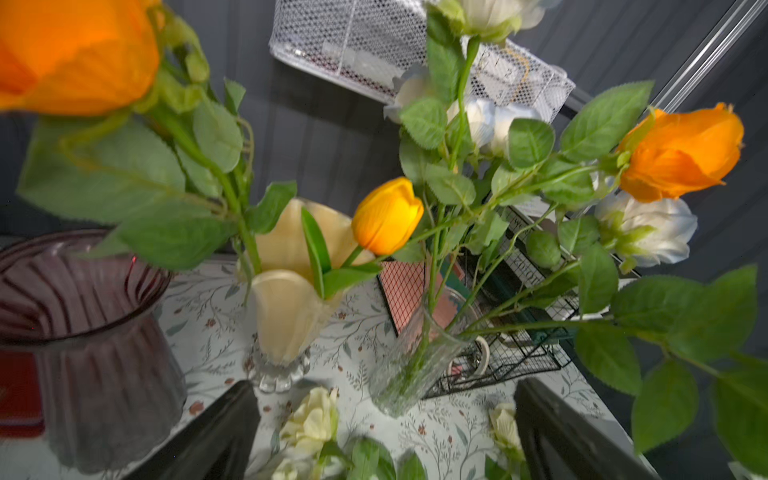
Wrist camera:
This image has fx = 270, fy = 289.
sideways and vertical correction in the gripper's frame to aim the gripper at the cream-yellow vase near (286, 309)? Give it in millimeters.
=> left: 93, down: 84
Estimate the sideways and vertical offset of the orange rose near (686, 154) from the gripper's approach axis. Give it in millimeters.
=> right: 200, up: 55
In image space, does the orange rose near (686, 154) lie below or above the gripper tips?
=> above
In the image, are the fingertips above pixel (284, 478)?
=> yes
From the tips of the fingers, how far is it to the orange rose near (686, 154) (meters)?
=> 0.239
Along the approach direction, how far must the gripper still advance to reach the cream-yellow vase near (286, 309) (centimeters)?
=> 14.0
